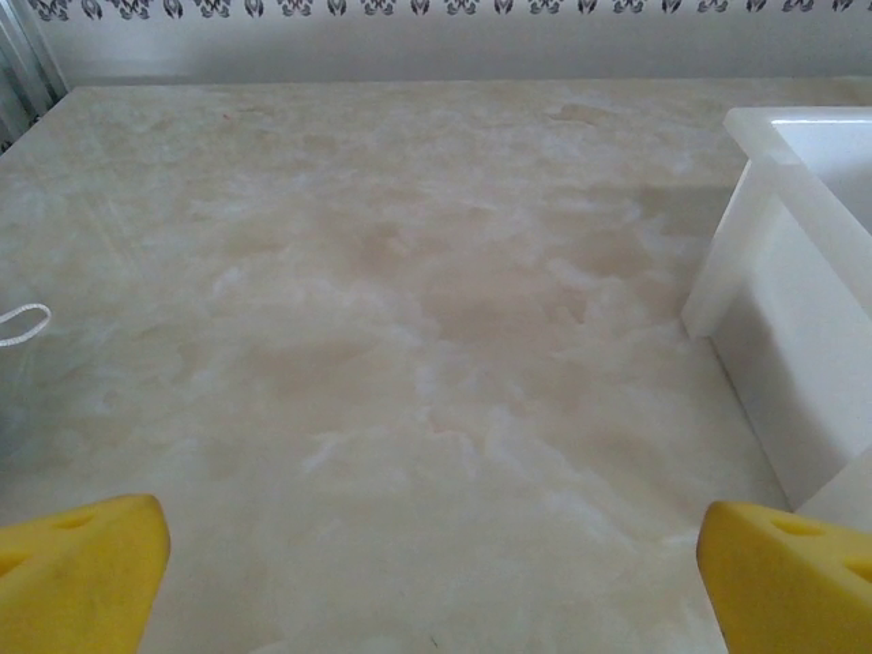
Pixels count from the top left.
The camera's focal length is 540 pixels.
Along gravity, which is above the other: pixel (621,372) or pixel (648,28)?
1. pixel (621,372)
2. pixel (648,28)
2. pixel (648,28)

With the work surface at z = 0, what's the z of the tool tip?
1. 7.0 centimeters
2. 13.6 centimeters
1. 7.0 centimeters

